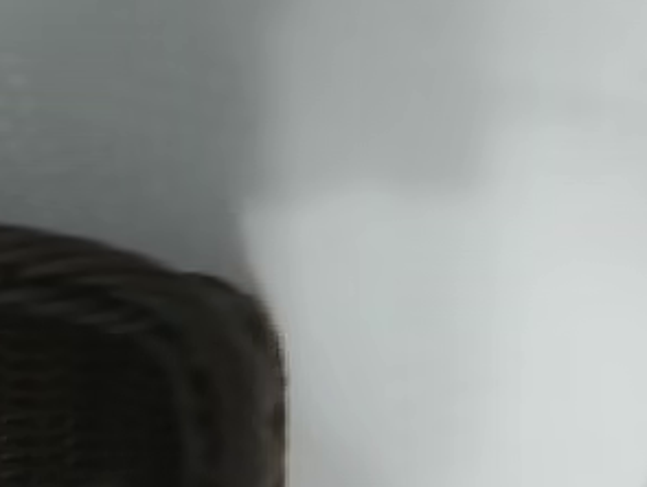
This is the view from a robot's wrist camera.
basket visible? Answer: yes
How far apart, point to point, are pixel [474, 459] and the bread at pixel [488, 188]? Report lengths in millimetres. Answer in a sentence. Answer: The camera can't see the bread from here.
